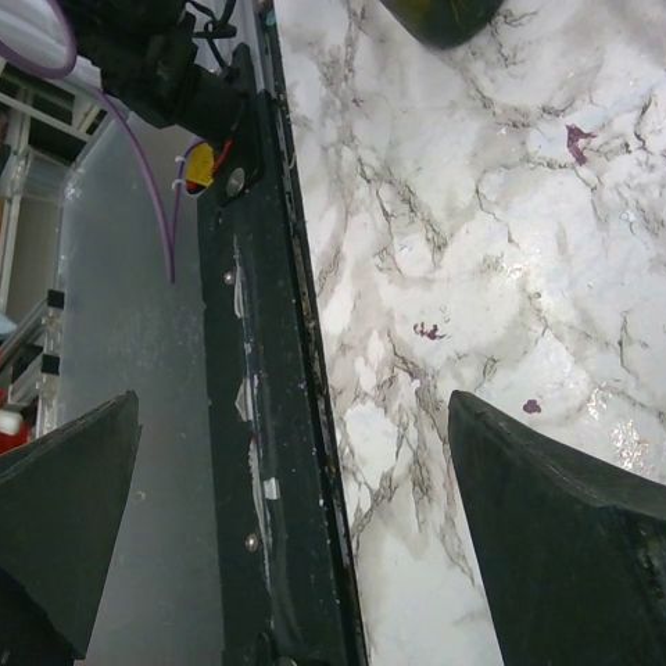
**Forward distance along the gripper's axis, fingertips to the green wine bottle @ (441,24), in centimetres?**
30.9 cm

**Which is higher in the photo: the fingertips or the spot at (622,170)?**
the spot at (622,170)

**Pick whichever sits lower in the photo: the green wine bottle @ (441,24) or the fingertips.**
the fingertips

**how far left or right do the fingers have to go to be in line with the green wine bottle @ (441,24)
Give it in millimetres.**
right by 94 mm

